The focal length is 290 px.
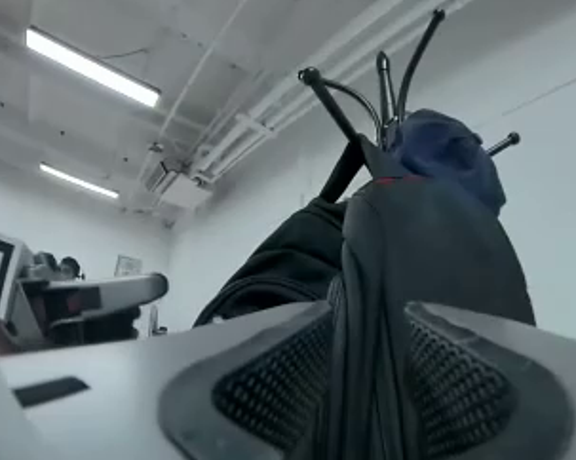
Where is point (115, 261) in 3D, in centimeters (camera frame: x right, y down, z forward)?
(-309.7, 63.1, 517.1)

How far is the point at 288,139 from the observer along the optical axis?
288.5cm

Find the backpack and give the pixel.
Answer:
[432,232]

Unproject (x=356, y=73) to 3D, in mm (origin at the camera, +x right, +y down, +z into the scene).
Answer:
(396, -988, 1604)

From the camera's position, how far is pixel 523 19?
3.155ft

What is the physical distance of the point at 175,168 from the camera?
11.661 feet

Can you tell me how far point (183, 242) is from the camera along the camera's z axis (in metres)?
5.055

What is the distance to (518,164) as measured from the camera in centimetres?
98.7

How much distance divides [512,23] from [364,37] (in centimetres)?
91.6

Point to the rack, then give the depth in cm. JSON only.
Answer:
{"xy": [384, 99], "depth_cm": 45.4}

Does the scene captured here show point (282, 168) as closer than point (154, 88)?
No

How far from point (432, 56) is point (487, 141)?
2.792 ft

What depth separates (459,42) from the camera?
134.3 cm

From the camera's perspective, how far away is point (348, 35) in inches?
53.35

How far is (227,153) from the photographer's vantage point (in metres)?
2.836

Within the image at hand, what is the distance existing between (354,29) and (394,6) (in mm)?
264

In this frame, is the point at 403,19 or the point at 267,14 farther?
the point at 267,14

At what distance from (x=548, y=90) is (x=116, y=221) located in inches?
245.89

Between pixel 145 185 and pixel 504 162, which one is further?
pixel 145 185
